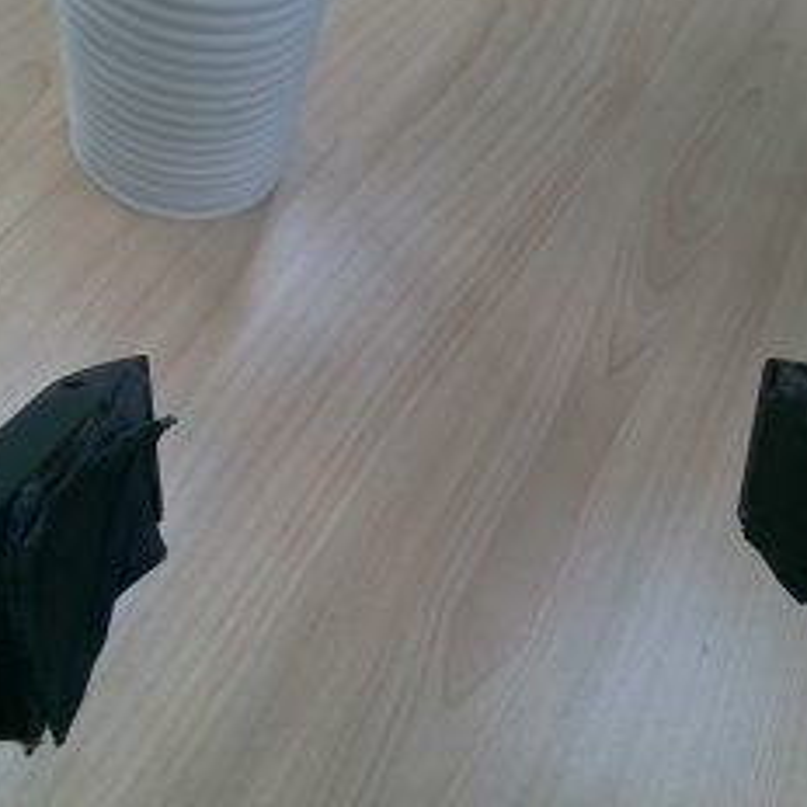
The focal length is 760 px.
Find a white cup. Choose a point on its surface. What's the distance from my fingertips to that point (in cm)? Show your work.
Where the fingertips would meet: pixel (442, 404), depth ≈ 11.2 cm
White cup: pixel (189, 43), depth ≈ 18.5 cm
Forward = object depth - fingertip depth = 18.5 - 11.2 = 7.3 cm
Right of the fingertips ≈ -5.6 cm
Down from the fingertips ≈ -8.8 cm
Straight-line distance = sqrt(forward^2 + right^2 + down^2) = sqrt(7.3^2 + (-5.6)^2 + (-8.8)^2) = 12.7 cm
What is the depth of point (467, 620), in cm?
21.3
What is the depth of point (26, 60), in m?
0.256
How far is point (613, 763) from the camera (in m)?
0.207
